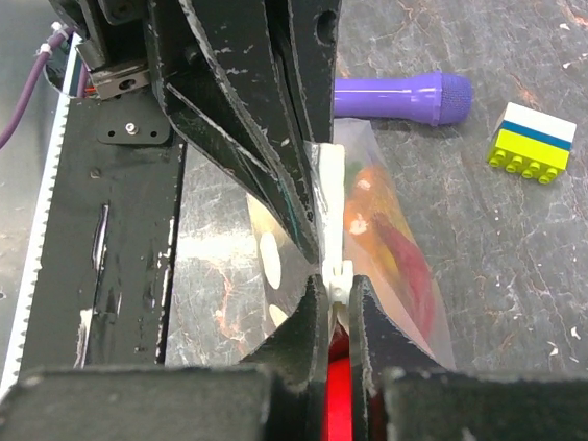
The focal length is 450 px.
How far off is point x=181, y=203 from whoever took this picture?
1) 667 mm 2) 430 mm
2
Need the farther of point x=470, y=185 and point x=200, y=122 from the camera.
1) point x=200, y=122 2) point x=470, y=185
2
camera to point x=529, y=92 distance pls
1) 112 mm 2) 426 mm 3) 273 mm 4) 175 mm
2
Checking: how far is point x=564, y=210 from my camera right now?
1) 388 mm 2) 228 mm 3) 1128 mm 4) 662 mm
1
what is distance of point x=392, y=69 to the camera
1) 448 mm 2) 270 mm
1
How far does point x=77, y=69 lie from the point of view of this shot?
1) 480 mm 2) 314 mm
1
